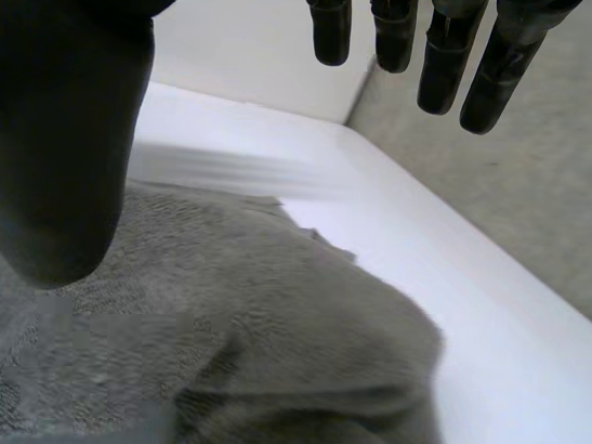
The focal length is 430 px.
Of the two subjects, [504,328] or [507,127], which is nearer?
[504,328]

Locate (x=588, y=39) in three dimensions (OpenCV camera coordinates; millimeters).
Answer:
(409, -255, 578)

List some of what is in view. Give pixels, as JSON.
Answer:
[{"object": "towel", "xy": [238, 325]}]

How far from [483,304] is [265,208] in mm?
276

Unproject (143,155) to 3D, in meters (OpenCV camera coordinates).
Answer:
(-0.173, -0.076, 0.490)

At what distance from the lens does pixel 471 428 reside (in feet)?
1.067

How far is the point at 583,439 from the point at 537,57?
53.1 cm

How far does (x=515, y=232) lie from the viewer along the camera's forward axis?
0.654 metres

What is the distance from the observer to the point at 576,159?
23.08 inches

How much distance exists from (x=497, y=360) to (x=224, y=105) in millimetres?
578

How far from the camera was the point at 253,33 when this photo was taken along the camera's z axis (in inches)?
29.21

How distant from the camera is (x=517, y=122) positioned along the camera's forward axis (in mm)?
656

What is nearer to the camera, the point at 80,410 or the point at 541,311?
the point at 80,410

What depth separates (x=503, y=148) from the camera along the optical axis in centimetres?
67.4

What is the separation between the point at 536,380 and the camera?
0.406 m

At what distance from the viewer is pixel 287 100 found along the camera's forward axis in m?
0.856

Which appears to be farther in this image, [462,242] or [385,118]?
[385,118]

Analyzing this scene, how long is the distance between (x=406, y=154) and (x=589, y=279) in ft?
1.280
